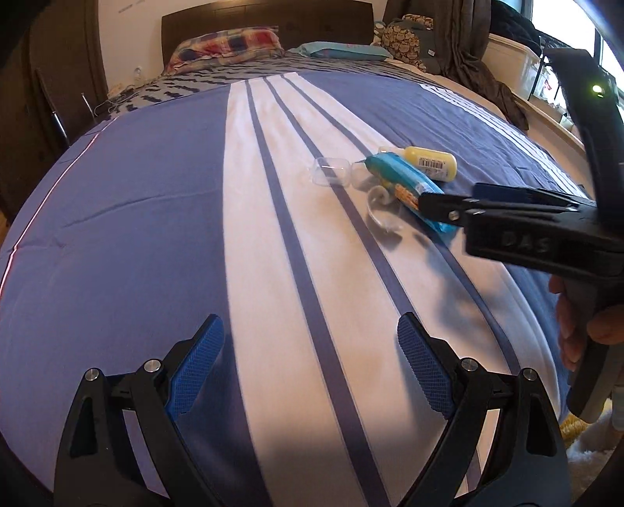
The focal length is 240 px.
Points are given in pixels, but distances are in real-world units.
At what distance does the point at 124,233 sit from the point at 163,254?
0.064 meters

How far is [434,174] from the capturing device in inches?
8.20

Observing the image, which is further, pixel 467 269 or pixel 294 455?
pixel 467 269

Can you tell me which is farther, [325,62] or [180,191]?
[325,62]

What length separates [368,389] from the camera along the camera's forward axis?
105 millimetres

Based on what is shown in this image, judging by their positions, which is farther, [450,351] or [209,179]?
[209,179]

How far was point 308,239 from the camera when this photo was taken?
0.168 meters

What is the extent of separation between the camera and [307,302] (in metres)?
0.138

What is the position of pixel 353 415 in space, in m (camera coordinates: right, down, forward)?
(0.020, 0.079, 0.096)

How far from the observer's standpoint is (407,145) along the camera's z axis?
26.8cm

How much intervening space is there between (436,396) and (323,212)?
150 mm

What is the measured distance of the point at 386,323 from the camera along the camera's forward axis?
12.8cm

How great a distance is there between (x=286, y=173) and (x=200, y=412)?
0.205 meters

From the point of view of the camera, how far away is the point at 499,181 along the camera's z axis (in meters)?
0.233

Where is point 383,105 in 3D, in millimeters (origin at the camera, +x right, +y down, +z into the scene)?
(133, -278, 382)

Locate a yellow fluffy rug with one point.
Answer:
(573,429)

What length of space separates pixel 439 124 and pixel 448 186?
0.777 feet

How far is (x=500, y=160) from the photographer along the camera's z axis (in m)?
0.296
